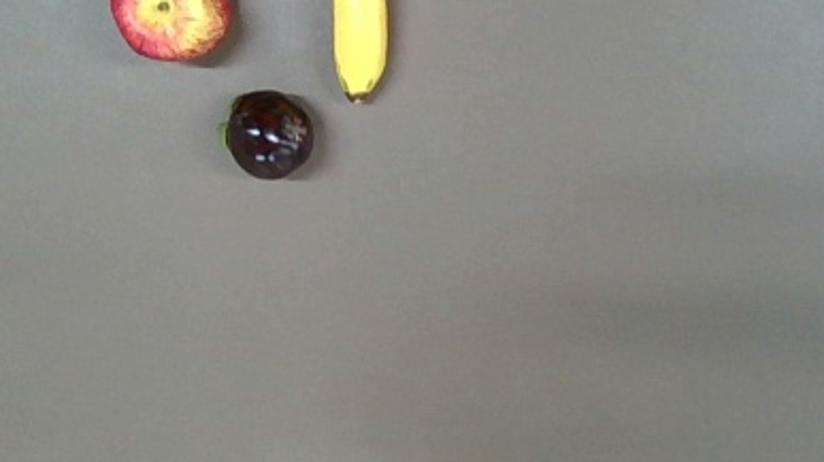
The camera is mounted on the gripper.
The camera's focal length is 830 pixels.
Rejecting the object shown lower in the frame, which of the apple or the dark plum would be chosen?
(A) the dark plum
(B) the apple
B

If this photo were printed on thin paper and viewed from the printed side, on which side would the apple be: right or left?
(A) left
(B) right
A

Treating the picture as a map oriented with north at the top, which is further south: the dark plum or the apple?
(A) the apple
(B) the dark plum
B

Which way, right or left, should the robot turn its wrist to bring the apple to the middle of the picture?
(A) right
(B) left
B

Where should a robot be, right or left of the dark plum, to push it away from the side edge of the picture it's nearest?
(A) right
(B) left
B

